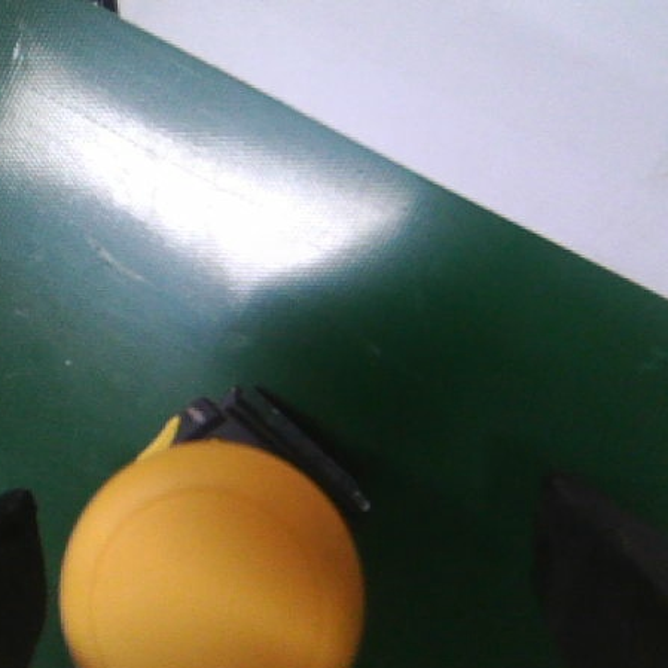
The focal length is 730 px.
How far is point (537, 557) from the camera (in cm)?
11.6
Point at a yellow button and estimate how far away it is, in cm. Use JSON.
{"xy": [213, 594], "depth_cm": 9.0}
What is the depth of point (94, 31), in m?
0.165
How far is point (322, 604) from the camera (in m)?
0.094
